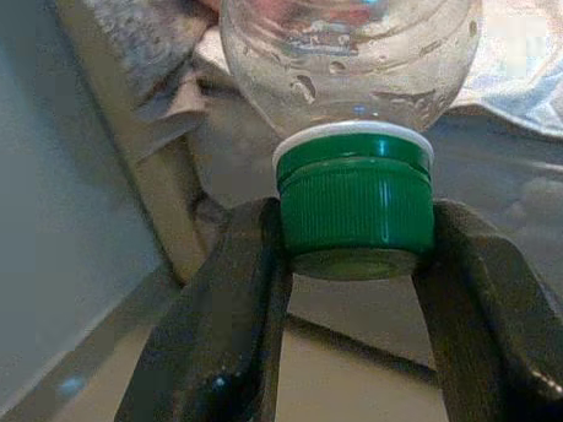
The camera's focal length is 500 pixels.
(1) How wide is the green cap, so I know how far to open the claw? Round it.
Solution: Approximately 3 cm.
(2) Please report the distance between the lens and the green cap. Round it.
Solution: Approximately 8 cm.
